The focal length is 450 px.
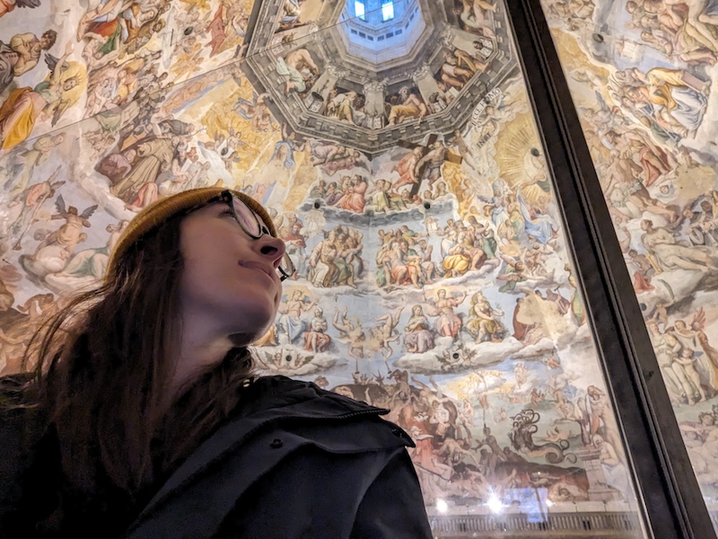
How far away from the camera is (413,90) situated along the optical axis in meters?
8.44

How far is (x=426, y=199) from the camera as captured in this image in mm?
8523

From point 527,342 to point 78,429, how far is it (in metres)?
6.56

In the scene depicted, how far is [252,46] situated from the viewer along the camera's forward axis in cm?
681

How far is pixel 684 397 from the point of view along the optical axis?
3354mm

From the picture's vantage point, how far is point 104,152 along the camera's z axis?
6.32m

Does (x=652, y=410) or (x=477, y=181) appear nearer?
(x=652, y=410)

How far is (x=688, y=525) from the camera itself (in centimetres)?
201

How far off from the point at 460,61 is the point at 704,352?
18.7 ft

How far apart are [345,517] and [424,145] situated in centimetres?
815

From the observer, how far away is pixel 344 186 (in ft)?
28.6

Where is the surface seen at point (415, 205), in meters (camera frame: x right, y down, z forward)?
(1.08, -1.21, 8.56)

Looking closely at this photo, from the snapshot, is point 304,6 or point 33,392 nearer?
point 33,392

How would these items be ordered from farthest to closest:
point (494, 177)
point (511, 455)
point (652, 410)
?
point (494, 177) → point (511, 455) → point (652, 410)

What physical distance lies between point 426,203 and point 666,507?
270 inches

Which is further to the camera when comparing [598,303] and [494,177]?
[494,177]

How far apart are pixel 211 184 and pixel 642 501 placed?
7137 mm

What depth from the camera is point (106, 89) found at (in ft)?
18.6

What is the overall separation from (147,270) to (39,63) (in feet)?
15.8

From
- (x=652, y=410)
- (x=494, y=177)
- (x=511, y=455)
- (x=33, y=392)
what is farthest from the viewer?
(x=494, y=177)

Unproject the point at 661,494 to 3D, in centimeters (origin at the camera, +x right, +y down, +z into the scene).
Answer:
(138, 103, 207)

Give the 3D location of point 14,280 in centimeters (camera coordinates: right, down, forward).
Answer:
(-433, 14, 570)

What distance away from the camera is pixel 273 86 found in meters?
7.74
